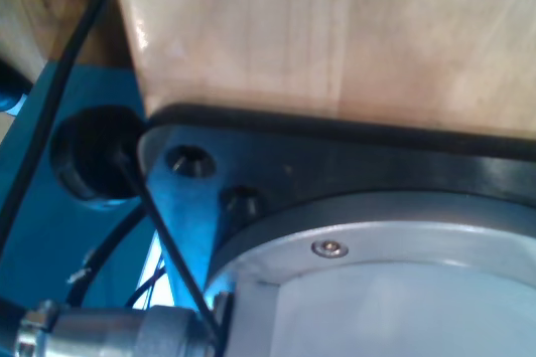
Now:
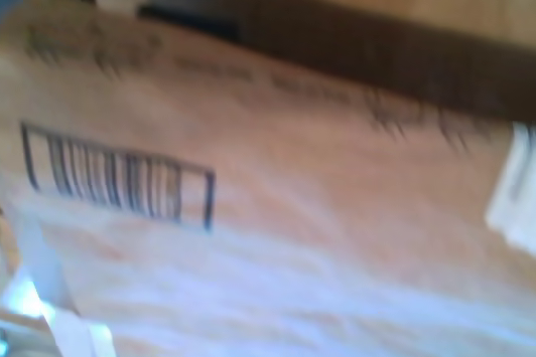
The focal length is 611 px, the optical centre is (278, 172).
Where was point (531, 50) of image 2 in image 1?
out of view
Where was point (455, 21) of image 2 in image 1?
out of view
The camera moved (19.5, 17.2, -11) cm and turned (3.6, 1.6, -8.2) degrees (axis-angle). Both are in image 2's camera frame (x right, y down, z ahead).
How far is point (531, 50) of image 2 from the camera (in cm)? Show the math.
Match in image 1: out of view, so can't triangulate
Depth: about 26.8 cm
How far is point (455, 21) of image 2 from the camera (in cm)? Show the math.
Match in image 1: out of view, so can't triangulate
Depth: about 26.6 cm
